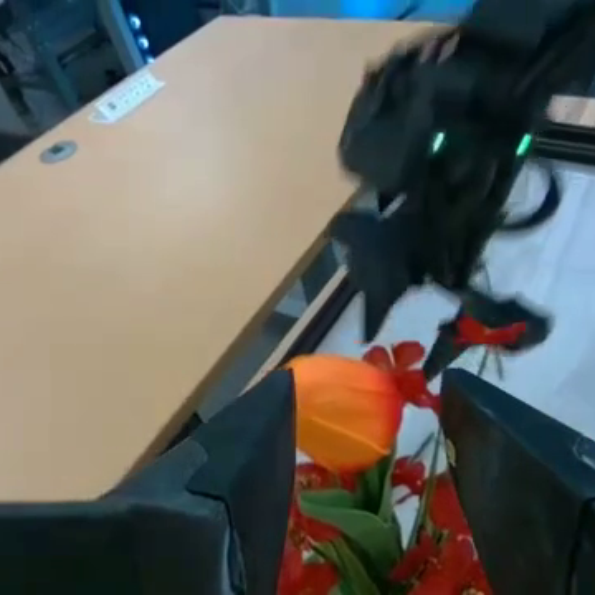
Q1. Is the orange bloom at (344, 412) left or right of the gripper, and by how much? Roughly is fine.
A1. left: 3 mm

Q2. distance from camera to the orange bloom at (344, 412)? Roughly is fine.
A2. 157 mm

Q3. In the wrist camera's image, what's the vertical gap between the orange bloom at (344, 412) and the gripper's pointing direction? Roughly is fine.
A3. down: 29 mm

